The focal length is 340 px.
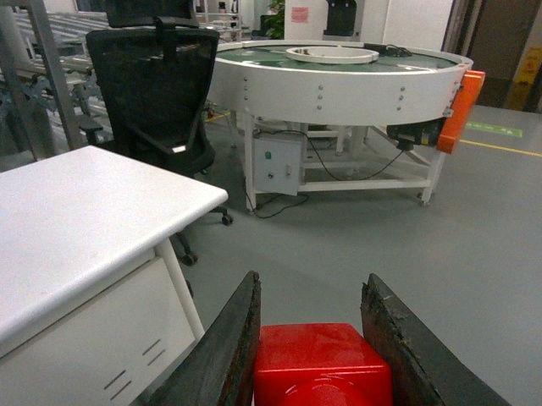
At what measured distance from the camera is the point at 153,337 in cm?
71.9

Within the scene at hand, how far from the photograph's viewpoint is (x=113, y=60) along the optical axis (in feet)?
3.801

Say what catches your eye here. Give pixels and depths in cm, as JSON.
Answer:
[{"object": "red block", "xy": [322, 364], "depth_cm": 7.7}, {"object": "white table", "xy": [77, 220], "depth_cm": 61.7}]

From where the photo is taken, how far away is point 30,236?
1.881 ft

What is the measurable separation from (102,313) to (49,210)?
0.234 meters

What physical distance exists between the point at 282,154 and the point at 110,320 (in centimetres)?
134.9

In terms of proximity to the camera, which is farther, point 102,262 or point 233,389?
point 102,262

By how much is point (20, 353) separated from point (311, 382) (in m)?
0.568

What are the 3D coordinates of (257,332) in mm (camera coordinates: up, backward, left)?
(-30, -84, 5)

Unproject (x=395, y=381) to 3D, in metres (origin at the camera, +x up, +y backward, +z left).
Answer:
(-0.038, -0.075, -0.027)

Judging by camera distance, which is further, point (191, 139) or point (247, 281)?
point (191, 139)

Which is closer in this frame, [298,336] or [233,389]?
[233,389]

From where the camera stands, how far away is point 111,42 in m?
1.125

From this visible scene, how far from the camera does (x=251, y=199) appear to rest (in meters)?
2.069

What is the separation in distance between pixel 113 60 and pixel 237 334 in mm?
1334

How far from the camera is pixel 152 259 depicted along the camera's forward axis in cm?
65.6

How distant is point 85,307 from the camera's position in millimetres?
547

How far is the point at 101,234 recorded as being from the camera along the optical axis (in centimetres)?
58.2
